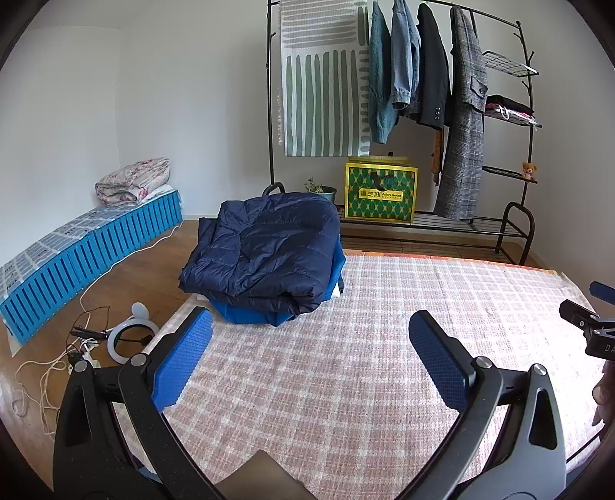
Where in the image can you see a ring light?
(131, 335)

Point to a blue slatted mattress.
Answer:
(88, 250)

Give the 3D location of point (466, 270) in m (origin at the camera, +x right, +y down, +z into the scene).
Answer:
(0.423, 0.071, 0.530)

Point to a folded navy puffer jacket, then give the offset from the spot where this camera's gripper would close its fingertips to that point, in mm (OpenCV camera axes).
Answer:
(265, 254), offset (-76, -17, 289)

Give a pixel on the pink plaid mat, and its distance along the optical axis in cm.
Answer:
(384, 346), 37.1 cm

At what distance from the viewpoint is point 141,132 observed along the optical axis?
174.3cm

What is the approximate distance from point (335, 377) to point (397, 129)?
126.6 centimetres

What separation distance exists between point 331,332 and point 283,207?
314mm

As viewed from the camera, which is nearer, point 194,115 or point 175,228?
point 194,115

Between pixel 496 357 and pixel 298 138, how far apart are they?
1151mm

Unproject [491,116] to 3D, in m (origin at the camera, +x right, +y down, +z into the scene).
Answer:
(0.934, -0.652, 0.808)

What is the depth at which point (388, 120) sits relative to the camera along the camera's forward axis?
30.88 inches

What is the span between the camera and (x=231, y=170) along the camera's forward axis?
1696mm

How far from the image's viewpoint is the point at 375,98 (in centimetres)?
74.0

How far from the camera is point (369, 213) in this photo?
3.635ft

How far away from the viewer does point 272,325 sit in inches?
17.38

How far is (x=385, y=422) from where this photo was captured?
0.245 m

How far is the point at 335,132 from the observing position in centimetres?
103.8

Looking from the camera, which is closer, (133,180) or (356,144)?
(356,144)

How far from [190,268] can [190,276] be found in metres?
0.016

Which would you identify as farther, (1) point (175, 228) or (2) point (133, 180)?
(1) point (175, 228)
